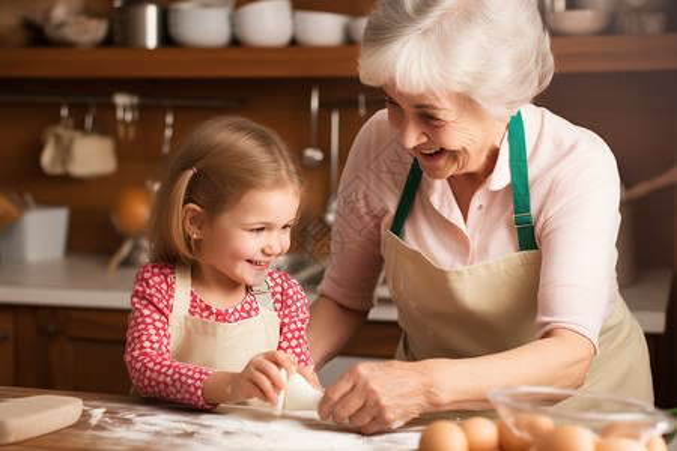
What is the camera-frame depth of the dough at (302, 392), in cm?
115.8
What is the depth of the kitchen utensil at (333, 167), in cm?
275.2
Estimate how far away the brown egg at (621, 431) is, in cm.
83.8
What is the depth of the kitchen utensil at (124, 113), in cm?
294.3
